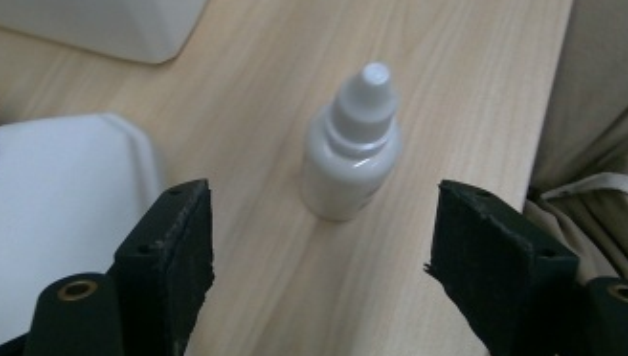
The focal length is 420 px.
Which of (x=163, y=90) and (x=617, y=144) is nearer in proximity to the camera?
(x=163, y=90)

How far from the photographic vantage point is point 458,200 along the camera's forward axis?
9.4 cm

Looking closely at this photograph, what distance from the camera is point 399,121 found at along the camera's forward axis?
0.193 m

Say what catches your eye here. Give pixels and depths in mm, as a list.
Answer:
- bottle [351, 144]: 119 mm

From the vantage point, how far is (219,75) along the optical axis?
19.6 centimetres

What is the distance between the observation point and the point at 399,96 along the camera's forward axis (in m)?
0.197

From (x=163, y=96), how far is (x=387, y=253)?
0.123 meters

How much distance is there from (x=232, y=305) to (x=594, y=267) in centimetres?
23.8

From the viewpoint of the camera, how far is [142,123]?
185mm

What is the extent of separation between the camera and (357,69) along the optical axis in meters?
0.201

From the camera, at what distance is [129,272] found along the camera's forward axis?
0.222 ft

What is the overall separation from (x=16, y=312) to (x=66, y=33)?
0.121 m

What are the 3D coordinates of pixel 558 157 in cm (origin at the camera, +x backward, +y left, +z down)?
(-33.0, -18.7, -1.5)

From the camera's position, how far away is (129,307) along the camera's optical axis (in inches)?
2.70

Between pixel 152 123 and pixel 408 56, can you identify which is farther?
pixel 408 56

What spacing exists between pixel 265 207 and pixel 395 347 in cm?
7.5

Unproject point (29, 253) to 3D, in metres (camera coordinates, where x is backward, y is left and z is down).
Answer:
(-0.135, 0.097, 0.026)

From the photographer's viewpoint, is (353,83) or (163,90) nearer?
(353,83)
